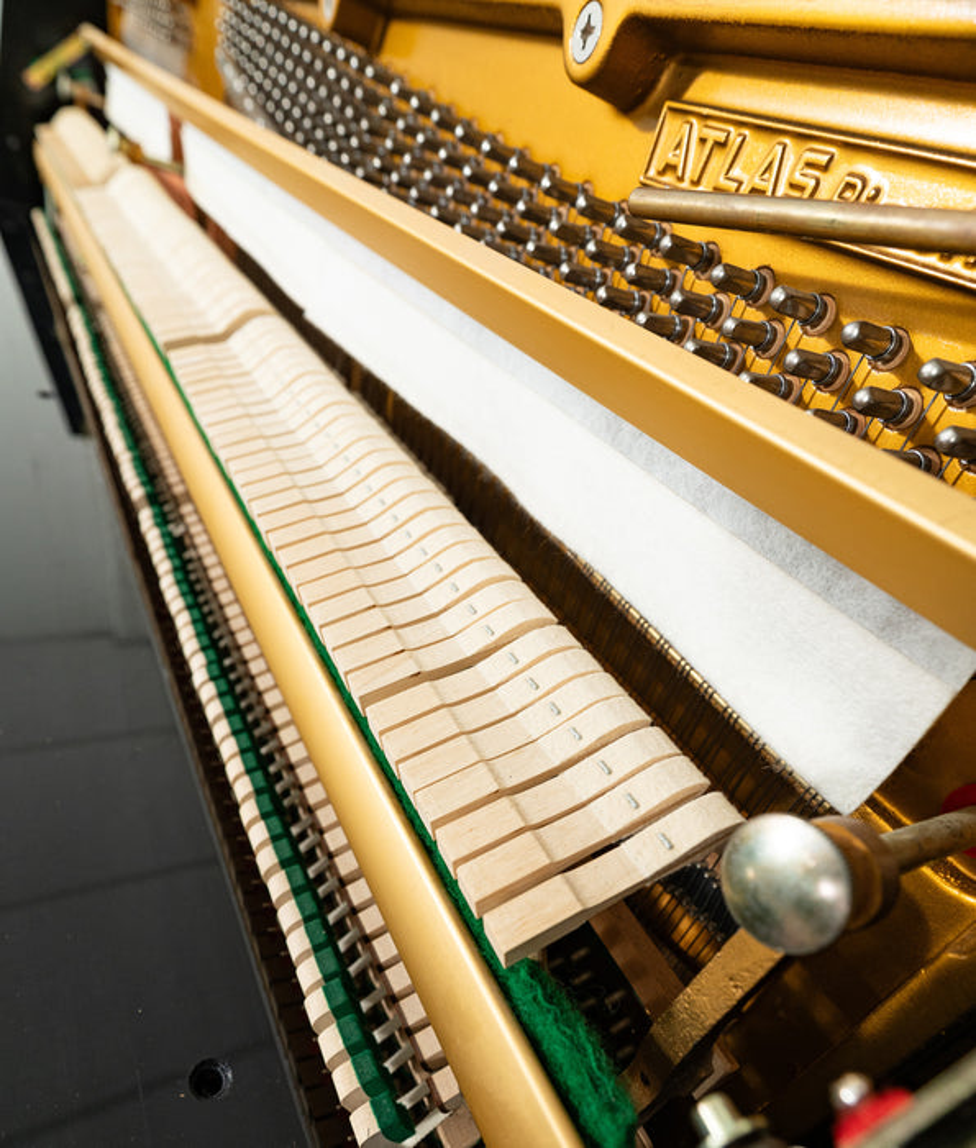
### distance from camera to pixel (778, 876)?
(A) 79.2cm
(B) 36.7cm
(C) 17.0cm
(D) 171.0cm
C

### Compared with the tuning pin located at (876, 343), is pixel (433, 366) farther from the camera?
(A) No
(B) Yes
B

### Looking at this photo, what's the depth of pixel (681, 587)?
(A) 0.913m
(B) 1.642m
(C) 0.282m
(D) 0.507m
C

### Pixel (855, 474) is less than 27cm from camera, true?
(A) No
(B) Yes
B

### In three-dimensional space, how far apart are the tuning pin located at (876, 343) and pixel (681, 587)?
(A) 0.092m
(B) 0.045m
A

